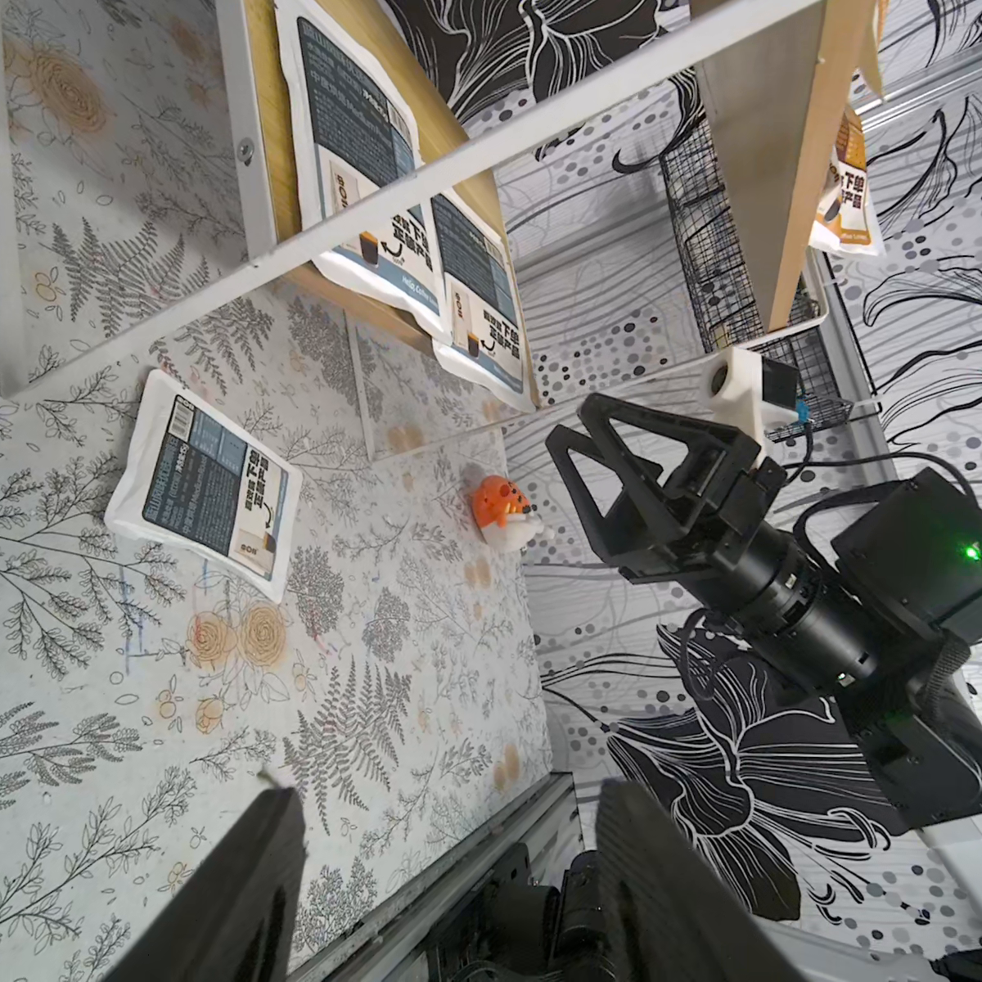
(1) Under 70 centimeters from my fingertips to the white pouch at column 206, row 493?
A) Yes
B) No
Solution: A
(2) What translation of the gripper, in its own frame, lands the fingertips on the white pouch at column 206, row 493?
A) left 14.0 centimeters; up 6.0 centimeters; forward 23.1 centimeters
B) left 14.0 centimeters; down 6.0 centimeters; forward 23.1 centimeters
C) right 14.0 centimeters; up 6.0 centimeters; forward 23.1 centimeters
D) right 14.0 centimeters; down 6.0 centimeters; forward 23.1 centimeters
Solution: B
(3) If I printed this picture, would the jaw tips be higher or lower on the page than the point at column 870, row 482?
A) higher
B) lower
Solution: B
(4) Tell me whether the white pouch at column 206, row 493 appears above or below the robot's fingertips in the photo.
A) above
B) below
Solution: A
